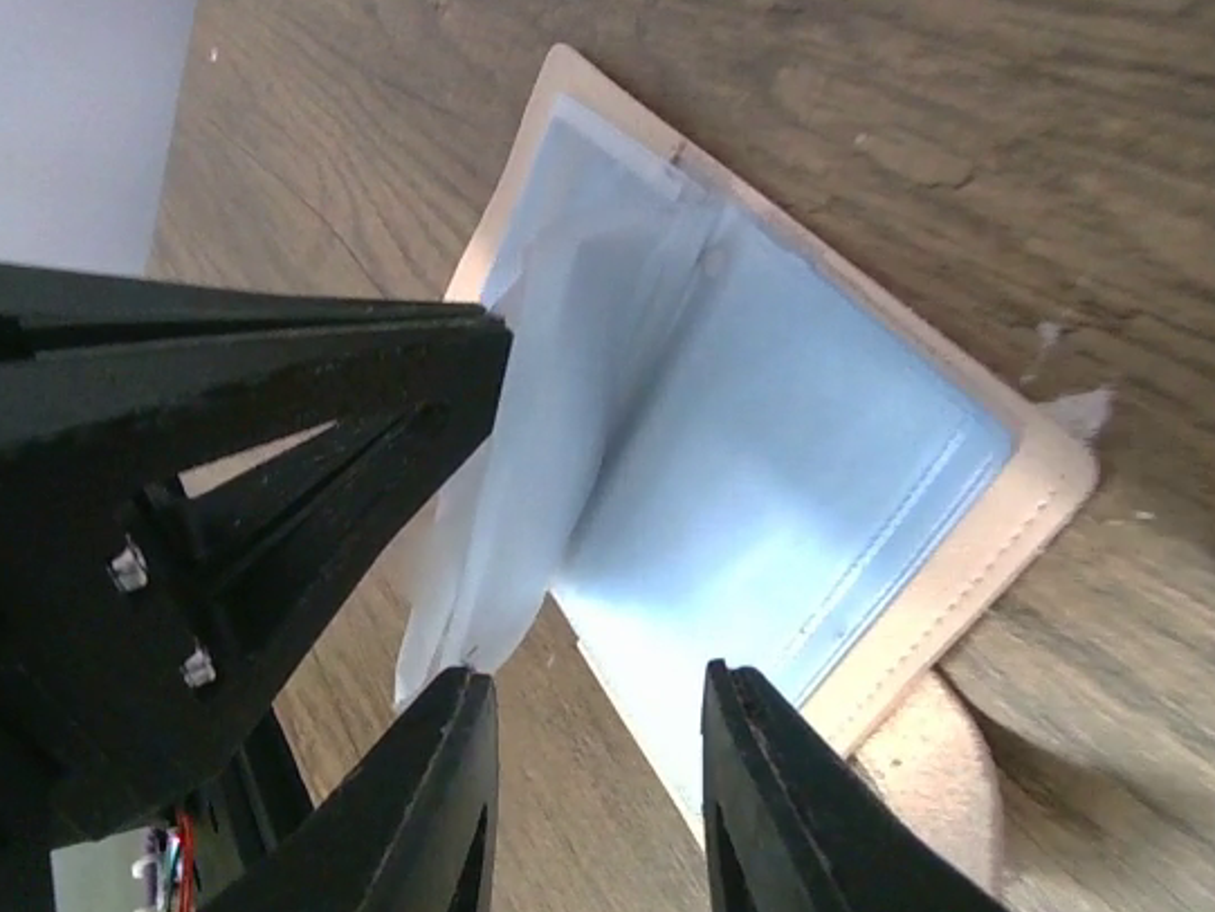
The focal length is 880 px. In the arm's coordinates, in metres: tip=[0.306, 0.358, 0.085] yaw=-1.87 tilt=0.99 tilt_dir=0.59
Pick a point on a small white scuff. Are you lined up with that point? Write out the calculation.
Small white scuff: at (1085, 412)
Going straight down, the gripper lands at: (923, 652)
Error right in the picture ≈ 0.026 m
Error up in the picture ≈ 0.036 m
Picture right, in the arm's axes = (cos(yaw), sin(yaw)) = (cos(-1.87), sin(-1.87)) = (-0.295, -0.956)
Picture up, in the arm's axes = (-sin(yaw), cos(yaw)) = (0.956, -0.295)
Move = error right * picture right + error up * picture up = 0.026 * (-0.295, -0.956) + 0.036 * (0.956, -0.295) = (0.027, -0.035) m
New position = tip + move = (0.306, 0.358) + (0.027, -0.035) = (0.333, 0.323) m
Distance to move = sqrt(0.027^2 + (-0.035)^2) = 0.044 m
Lined up (within 0.02 m)? 0.044 >= 0.02, so no
